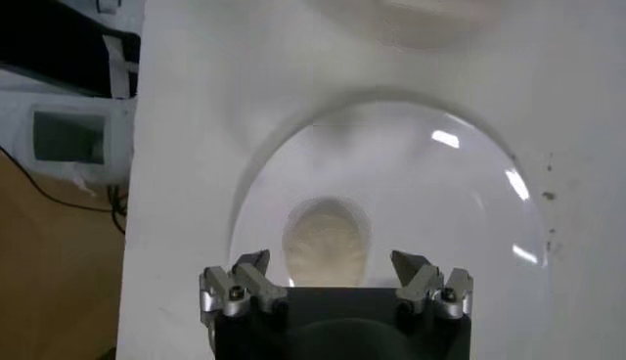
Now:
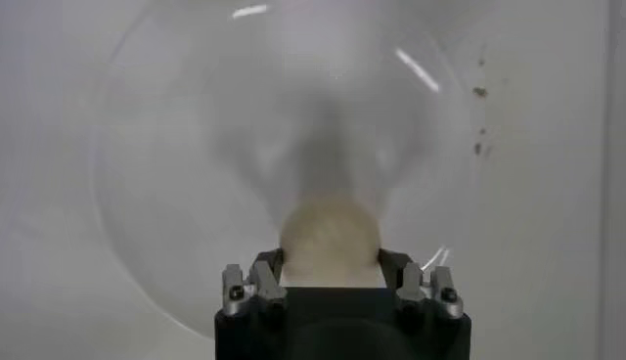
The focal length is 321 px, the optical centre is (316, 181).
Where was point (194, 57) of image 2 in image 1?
[307, 177]
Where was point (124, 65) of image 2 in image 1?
[256, 188]
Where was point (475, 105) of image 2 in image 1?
[545, 206]
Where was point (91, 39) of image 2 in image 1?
[226, 162]
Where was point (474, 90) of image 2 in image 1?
[544, 194]
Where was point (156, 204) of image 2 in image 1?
hidden
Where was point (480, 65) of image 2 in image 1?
[549, 170]
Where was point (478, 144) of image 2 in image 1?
[549, 241]
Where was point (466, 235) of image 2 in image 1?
[538, 326]
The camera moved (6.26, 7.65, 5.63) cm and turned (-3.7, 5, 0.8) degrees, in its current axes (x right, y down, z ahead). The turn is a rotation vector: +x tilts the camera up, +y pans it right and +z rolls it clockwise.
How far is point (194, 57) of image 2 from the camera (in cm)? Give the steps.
Match in image 1: (307, 177)
Lens distortion: small
Corrected for the turn = (307, 177) rotated by (3.7, -5, -0.8) degrees = (279, 156)
Parallax in y = 156 - 57 = 99 px
Pixels from centre = 156 - 181 = -25 px
Depth = (focal length * move down - pixels from centre * move ahead) / parallax = (321 * 7.65 - (-25) * 5.63) / 99 = (2455.65 - (-140.75)) / 99 = 2596.4 / 99 = 26.2 cm
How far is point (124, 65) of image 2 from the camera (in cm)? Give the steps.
Match in image 1: (256, 188)
Lens distortion: small
Corrected for the turn = (256, 188) rotated by (3.7, -5, -0.8) degrees = (226, 168)
Parallax in y = 168 - 65 = 103 px
Pixels from centre = 168 - 181 = -13 px
Depth = (focal length * move down - pixels from centre * move ahead) / parallax = (321 * 7.65 - (-13) * 5.63) / 103 = (2455.65 - (-73.19)) / 103 = 2528.84 / 103 = 24.6 cm
